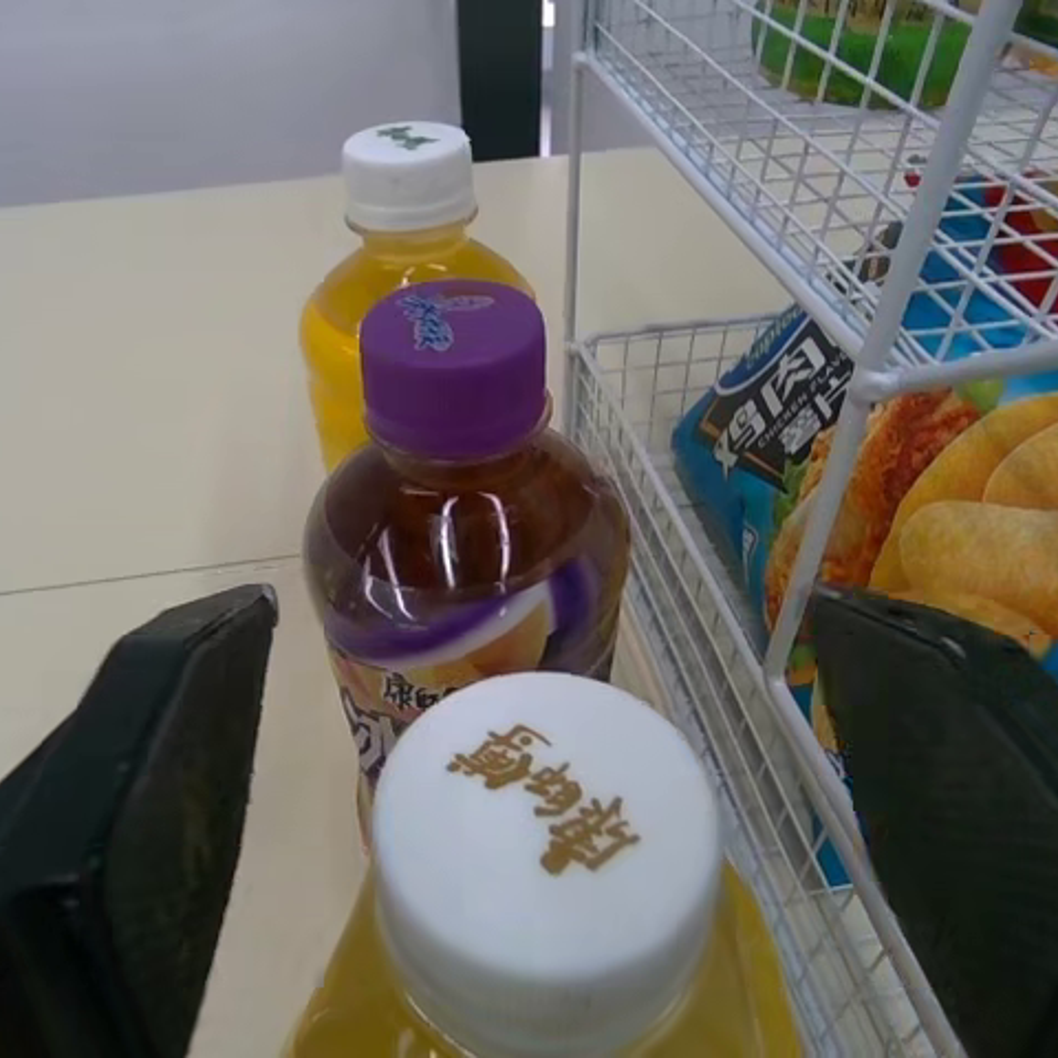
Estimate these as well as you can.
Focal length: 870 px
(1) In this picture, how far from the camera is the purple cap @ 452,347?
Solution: 12.9 centimeters.
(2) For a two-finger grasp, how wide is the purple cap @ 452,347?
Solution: 2.8 centimeters.
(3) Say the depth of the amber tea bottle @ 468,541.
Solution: 14.1 centimeters.
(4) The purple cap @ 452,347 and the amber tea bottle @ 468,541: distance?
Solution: 3.1 centimeters.
